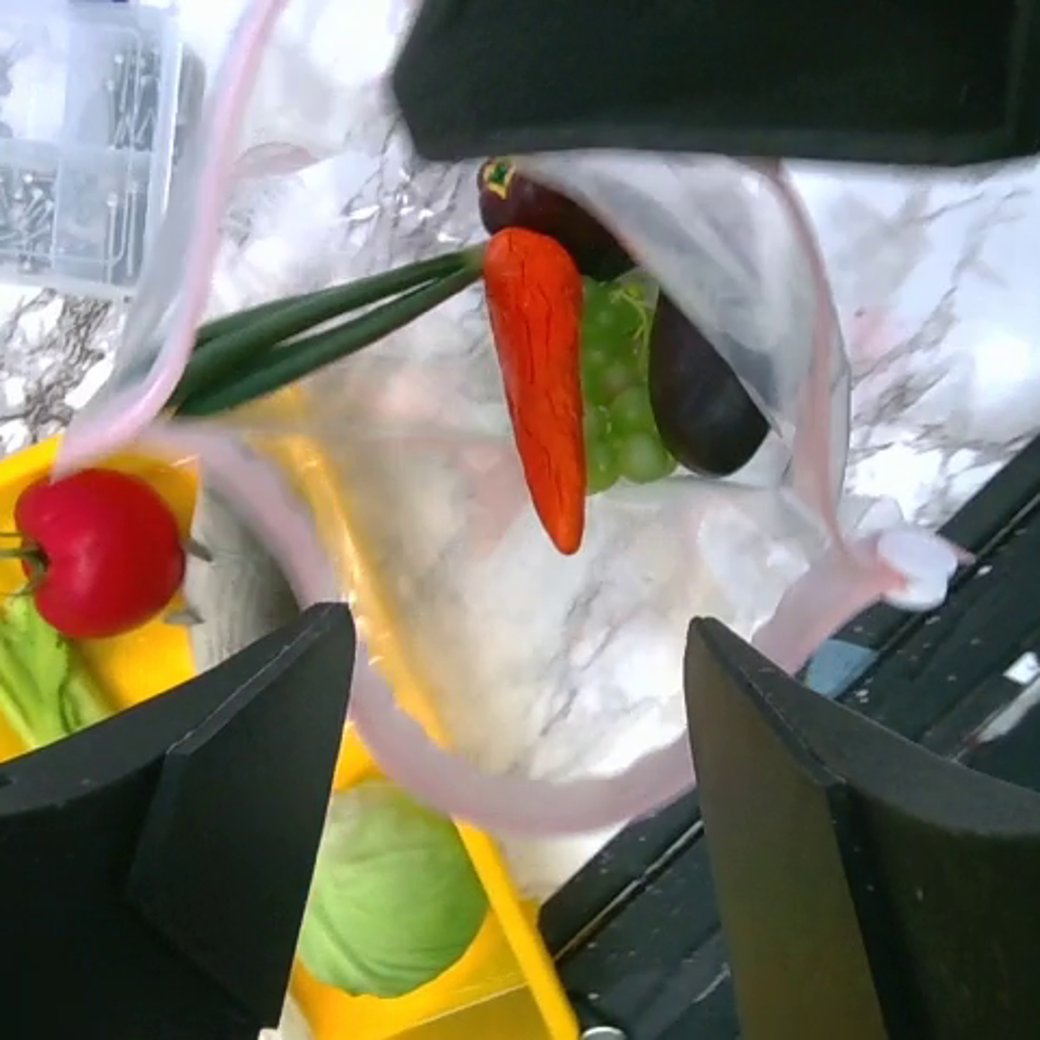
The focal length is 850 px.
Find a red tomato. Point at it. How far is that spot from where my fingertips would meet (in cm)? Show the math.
Where the fingertips would meet: pixel (511, 637), depth: about 14.9 cm
Red tomato: pixel (105, 573), depth: about 38.6 cm
Ahead = object depth - fingertip depth = 38.6 - 14.9 = 23.7 cm
Right of the fingertips: about -19.6 cm
Down from the fingertips: about 0.1 cm
Total distance = sqrt(ahead^2 + right^2 + down^2) = sqrt(23.7^2 + (-19.6)^2 + 0.1^2) = 30.8 cm
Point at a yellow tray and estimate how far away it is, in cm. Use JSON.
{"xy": [501, 991], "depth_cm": 45.3}
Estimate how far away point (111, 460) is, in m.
0.434
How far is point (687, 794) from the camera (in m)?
0.450
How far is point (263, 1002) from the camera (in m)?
0.108
